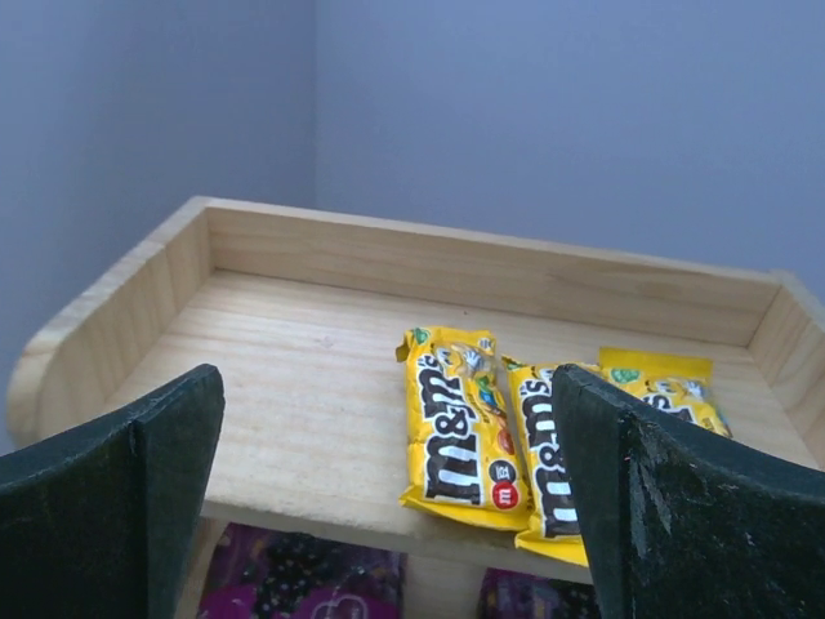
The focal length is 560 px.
1. Pulling the magenta bag at (281, 574) to centre it in the picture: is the leading edge its right or left side?
right
2. Would a person facing the camera need to reach to their right to get the magenta bag at (281, 574)?
yes
